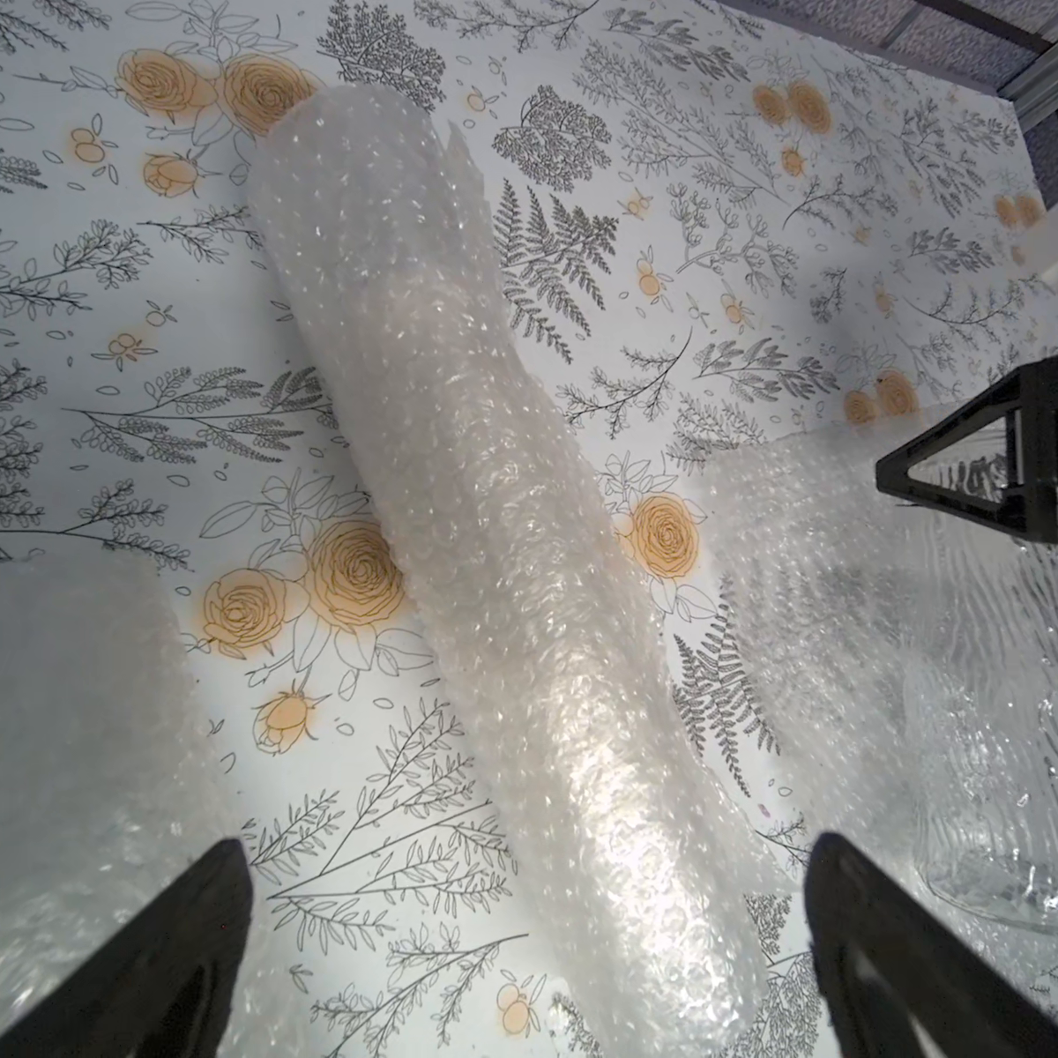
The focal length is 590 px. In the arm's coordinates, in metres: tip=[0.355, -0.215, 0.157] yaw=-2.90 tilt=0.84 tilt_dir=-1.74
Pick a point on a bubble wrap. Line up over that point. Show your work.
Bubble wrap: at (632, 839)
Spot straight below the gripper: (364, 778)
Offset right in the picture ≈ 0.071 m
Offset up in the picture ≈ -0.013 m
Picture right, in the arm's axes = (cos(yaw), sin(yaw)) = (cos(-2.90), sin(-2.90)) = (-0.971, -0.239)
Picture up, in the arm's axes = (-sin(yaw), cos(yaw)) = (0.239, -0.971)
Move = offset right * picture right + offset up * picture up = 0.071 * (-0.971, -0.239) + (-0.013) * (0.239, -0.971) = (-0.072, -0.004) m
New position = tip + move = (0.355, -0.215) + (-0.072, -0.004) = (0.283, -0.219) m
Length of the move = sqrt((-0.072)^2 + (-0.004)^2) = 0.072 m
Lined up to begin with (within 0.02 m)? 0.072 >= 0.02, so no
